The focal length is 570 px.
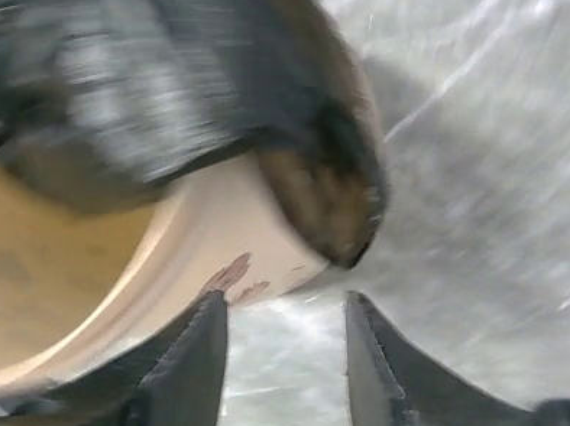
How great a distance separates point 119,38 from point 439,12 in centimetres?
28.6

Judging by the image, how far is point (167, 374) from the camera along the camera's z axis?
8.9 centimetres

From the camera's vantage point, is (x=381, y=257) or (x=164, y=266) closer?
(x=164, y=266)

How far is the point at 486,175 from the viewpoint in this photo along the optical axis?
14.20 inches

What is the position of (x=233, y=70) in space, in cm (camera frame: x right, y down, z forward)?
(-1.3, -3.6, 14.4)

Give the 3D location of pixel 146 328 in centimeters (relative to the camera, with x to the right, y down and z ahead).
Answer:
(-4.8, 4.0, 19.6)

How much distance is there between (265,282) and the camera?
28.5cm

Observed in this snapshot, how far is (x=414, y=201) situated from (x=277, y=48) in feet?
0.81

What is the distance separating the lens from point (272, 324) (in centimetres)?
41.6

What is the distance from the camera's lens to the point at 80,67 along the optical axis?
153 millimetres

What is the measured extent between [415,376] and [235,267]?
0.463ft

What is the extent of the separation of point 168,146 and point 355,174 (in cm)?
5.1

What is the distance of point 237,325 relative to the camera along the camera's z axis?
1.402ft

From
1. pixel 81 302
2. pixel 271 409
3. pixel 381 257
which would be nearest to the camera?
pixel 81 302

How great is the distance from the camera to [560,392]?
1.102 ft

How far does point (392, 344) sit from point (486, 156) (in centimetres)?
28.6

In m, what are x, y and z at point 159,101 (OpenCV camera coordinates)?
(-0.031, -0.028, 0.144)

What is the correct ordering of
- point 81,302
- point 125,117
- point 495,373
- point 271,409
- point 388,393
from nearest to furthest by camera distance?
point 388,393 → point 125,117 → point 81,302 → point 495,373 → point 271,409

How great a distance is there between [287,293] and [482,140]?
6.73 inches

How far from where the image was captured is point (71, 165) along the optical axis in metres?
0.16

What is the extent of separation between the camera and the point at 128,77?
147 millimetres

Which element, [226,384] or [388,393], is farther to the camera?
[226,384]
